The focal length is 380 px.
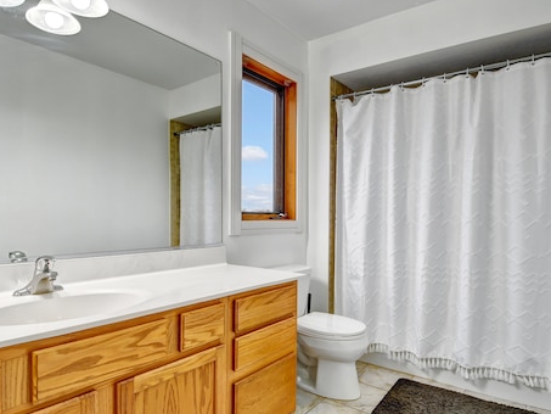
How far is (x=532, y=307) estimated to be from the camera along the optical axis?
2.08 metres

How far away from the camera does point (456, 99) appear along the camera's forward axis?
237 centimetres

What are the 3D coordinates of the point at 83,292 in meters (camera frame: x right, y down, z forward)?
(-0.71, 0.32, 1.44)

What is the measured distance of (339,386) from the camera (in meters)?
2.19

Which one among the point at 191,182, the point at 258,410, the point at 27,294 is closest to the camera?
the point at 27,294

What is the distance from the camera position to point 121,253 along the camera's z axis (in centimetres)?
174

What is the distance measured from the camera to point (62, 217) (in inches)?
61.7

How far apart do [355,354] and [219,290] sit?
41.8 inches

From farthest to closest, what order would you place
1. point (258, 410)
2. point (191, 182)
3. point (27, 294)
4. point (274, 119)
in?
point (274, 119) → point (191, 182) → point (258, 410) → point (27, 294)

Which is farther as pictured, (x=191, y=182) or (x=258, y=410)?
(x=191, y=182)

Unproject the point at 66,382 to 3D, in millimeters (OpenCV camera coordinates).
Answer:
(-550, 462, 1020)

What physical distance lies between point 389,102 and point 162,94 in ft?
4.93

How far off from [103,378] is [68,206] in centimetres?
78

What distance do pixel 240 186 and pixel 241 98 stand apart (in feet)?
1.76

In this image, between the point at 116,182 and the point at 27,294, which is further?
the point at 116,182

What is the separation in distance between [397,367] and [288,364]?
1126 mm

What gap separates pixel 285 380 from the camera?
1792 mm

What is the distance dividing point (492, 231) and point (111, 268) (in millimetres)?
2066

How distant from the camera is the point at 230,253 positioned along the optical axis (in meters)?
2.28

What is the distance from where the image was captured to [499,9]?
2158 mm

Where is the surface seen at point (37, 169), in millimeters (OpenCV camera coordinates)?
(-915, -143, 1490)

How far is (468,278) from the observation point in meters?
2.27

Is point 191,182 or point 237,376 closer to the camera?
point 237,376
